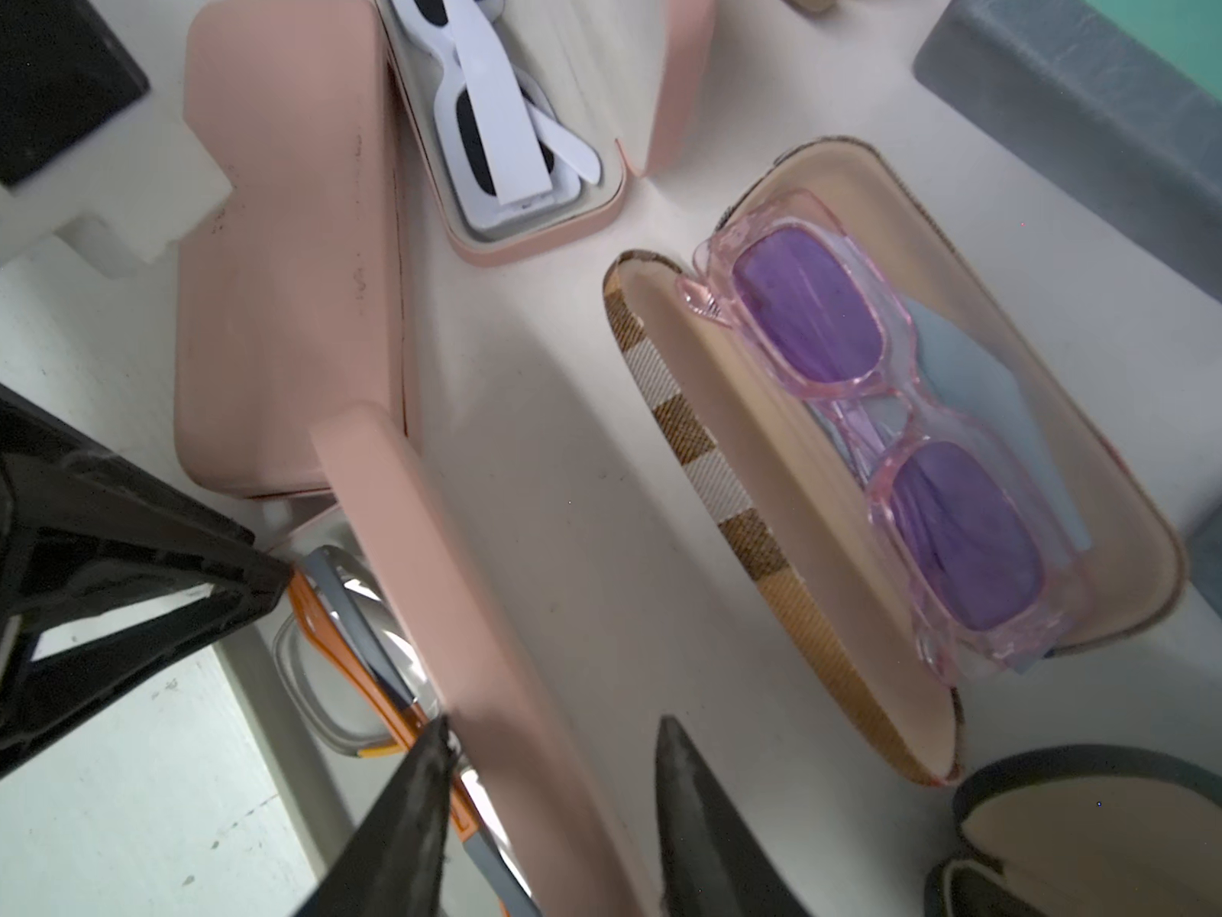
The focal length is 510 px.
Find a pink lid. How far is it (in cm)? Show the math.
Position in the image: (481, 636)
Opposite edges: (438, 689), (522, 648)
Apparent span = √((522 - 438)² + (689 - 648)²) = 93 px
Physical span ≈ 1.6 cm
Depth = focal length · physical span / apparent span = 510 · 1.6 / 93 = 8.8 cm
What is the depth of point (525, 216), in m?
0.20
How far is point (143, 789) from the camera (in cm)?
16.8
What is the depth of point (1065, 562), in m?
0.14
